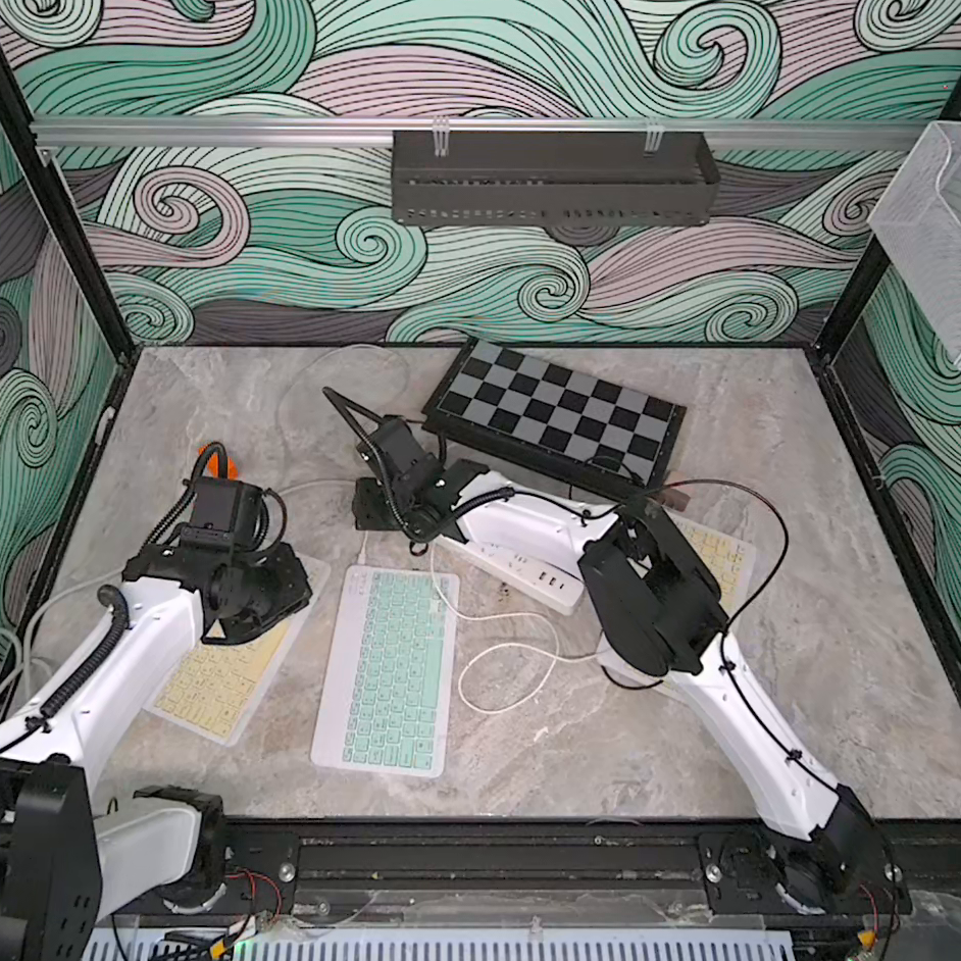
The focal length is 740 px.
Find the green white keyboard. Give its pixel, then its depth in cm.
(386, 707), 85.5 cm
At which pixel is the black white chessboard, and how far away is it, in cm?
(493, 396), 112.1 cm
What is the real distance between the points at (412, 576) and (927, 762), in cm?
62.0
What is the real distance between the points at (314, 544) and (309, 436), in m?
0.192
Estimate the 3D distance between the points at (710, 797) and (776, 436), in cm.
53.9
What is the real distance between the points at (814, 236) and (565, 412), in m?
0.464
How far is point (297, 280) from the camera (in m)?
1.193
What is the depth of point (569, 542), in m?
0.641
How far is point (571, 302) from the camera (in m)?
1.231
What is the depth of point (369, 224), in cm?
111.3
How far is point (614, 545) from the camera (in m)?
0.640
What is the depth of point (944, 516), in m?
1.009
